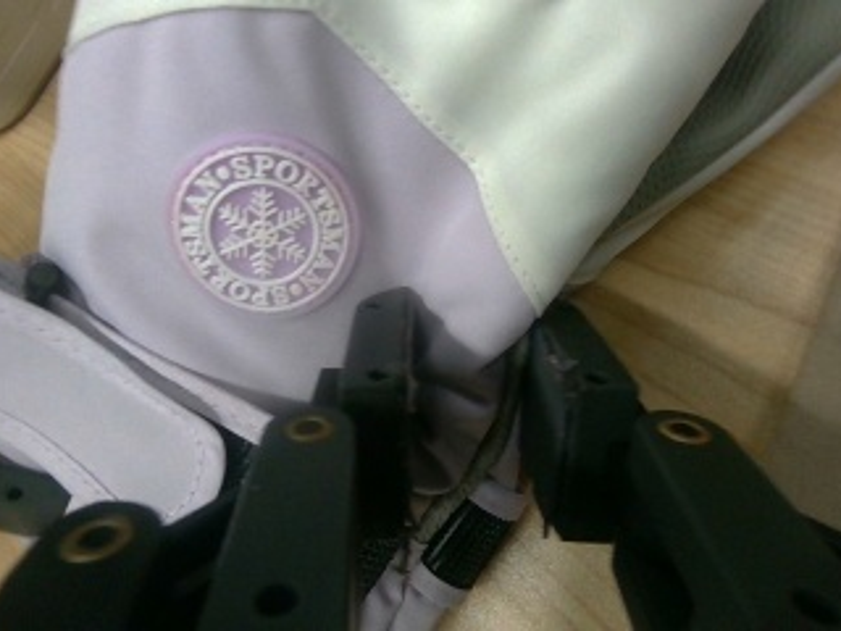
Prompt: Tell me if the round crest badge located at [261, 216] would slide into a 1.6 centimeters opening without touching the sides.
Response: No

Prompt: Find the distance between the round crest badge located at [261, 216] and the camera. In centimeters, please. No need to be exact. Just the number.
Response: 9

